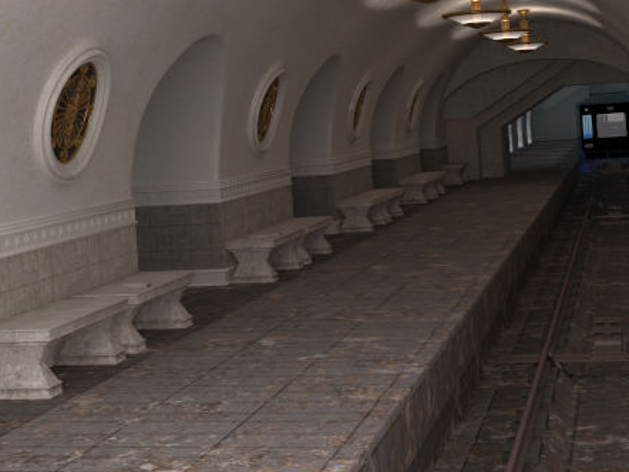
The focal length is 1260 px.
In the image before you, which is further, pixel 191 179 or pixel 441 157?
pixel 441 157

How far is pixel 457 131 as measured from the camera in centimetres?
3435

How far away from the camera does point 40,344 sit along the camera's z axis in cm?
913

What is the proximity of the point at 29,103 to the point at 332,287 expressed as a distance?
17.1ft

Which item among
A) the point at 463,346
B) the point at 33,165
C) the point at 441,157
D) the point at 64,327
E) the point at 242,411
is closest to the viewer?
the point at 242,411

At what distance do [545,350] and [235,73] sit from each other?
472 cm

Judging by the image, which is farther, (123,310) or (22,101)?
(123,310)

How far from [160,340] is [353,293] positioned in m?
2.88

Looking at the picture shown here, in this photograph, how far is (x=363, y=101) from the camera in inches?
890

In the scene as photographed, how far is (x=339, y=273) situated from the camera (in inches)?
606

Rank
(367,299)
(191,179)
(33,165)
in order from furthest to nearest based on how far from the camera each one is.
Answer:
(191,179), (367,299), (33,165)

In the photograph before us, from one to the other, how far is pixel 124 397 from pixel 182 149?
628 cm

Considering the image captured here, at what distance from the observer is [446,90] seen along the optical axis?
32.7 meters

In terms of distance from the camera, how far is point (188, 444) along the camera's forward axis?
7624 millimetres

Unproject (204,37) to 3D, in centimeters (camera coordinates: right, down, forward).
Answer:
(-119, -214, 1347)

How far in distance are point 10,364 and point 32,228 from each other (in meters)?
1.32

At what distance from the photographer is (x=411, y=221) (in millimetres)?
22292

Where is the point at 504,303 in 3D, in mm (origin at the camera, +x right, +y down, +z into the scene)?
(2526, 888, 16993)

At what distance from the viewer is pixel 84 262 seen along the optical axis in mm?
11152

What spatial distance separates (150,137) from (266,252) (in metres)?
1.96

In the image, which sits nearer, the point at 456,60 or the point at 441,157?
the point at 456,60

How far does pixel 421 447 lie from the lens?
32.9 feet

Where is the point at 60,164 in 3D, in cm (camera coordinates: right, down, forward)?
(-212, -60, 1048)
